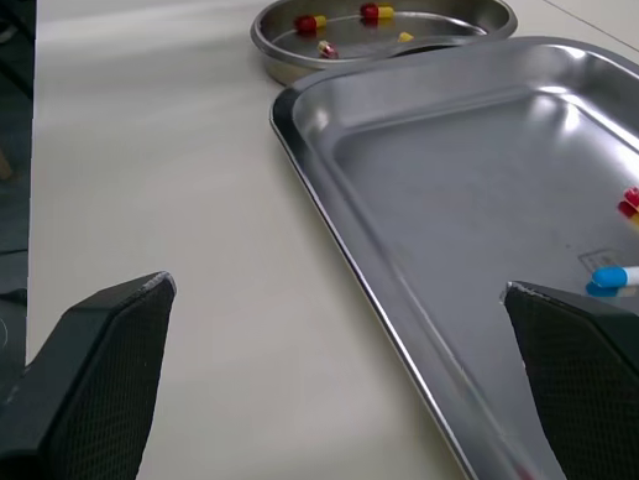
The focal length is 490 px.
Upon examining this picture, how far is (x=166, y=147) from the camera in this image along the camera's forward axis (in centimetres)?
26.6

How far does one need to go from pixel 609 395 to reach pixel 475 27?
0.36m

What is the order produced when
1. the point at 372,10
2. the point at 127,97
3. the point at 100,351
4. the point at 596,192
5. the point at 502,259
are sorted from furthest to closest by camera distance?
1. the point at 372,10
2. the point at 127,97
3. the point at 596,192
4. the point at 502,259
5. the point at 100,351

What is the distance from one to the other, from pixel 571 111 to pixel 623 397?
0.888 ft

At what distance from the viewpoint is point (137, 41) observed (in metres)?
0.37

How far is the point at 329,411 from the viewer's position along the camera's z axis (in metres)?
0.16

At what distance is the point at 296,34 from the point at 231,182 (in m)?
0.17

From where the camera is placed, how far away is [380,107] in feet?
0.90

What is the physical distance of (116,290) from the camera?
3.28 inches

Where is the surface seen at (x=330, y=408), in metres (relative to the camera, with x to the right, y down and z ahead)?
(0.004, 0.057, 0.160)

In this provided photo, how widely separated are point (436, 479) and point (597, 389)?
89 millimetres

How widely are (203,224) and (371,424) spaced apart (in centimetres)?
11.8

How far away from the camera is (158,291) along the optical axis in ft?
0.29

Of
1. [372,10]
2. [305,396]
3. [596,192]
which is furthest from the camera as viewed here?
[372,10]

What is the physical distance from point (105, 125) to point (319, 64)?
5.13 inches

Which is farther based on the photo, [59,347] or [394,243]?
[394,243]

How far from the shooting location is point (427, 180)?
9.72 inches

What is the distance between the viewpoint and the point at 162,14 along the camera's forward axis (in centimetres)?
40.9

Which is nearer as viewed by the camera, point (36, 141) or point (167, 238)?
point (167, 238)

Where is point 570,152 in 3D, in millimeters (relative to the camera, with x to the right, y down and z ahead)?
(137, -47, 267)

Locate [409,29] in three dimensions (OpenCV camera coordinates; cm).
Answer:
(6.9, -16.1, 37.6)

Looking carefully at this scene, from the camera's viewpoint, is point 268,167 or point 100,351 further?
point 268,167

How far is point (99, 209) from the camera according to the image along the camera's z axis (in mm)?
228
